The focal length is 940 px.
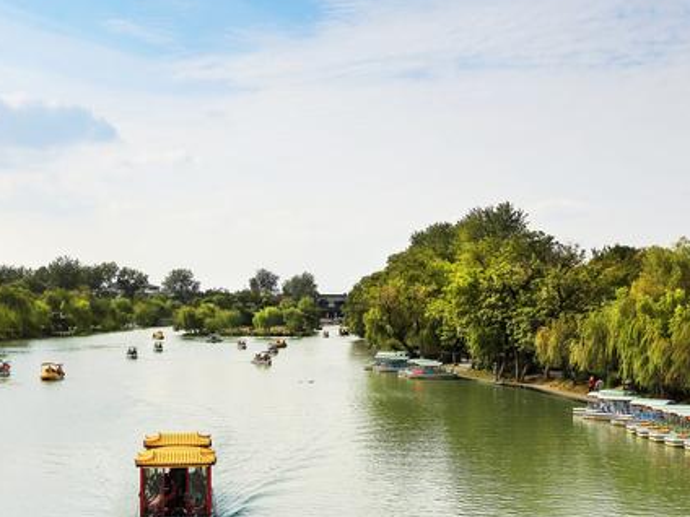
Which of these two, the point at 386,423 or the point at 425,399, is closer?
the point at 386,423

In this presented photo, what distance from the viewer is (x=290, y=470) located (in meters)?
36.6

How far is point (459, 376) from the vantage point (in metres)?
76.5

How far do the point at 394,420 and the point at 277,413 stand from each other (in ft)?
22.8

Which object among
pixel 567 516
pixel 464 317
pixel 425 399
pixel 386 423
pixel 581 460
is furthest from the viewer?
pixel 464 317

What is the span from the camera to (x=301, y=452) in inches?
1600

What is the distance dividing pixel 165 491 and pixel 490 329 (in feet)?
154

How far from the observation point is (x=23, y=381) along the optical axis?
2826 inches

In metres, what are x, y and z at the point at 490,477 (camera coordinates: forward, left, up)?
(35.96, -5.47, -8.25)

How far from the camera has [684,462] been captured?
127 feet

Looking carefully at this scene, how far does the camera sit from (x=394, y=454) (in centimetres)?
4061

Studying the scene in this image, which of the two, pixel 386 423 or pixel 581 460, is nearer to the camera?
pixel 581 460

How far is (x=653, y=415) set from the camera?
46.9 metres

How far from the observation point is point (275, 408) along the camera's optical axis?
56.3 metres

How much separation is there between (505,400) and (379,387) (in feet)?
38.8

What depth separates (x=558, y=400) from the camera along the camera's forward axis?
6025cm

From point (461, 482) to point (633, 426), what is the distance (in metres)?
14.7

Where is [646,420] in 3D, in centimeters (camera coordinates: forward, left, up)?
(4669, -1454, -783)

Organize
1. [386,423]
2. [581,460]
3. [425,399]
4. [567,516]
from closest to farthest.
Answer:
[567,516], [581,460], [386,423], [425,399]

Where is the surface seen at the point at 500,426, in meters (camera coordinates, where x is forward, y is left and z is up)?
(49.08, -7.95, -8.66)

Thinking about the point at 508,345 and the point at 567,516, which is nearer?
the point at 567,516

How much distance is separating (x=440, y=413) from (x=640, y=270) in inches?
897

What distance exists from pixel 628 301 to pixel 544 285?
15145mm
